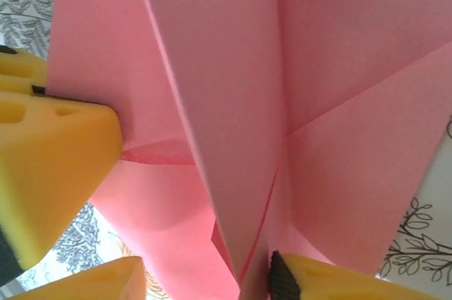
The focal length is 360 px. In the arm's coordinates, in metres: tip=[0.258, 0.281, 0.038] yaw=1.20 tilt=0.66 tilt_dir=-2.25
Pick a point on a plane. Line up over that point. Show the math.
Plane: at (323, 51)
Where the gripper would land: (261, 227)
Gap right in the image ≈ 0.016 m
Gap up in the image ≈ 0.055 m
Image right, in the arm's axes = (cos(yaw), sin(yaw)) = (cos(1.20), sin(1.20)) = (0.362, 0.932)
Image up, in the arm's axes = (-sin(yaw), cos(yaw)) = (-0.932, 0.362)
Move = gap right × image right + gap up × image up = 0.016 × (0.362, 0.932) + 0.055 × (-0.932, 0.362) = (-0.045, 0.035) m
New position = tip + move = (0.258, 0.281) + (-0.045, 0.035) = (0.213, 0.316) m
Length of the move = √((-0.045)² + 0.035²) = 0.057 m
Lined up before the move (within 0.02 m)? 0.057 ≥ 0.02, so no
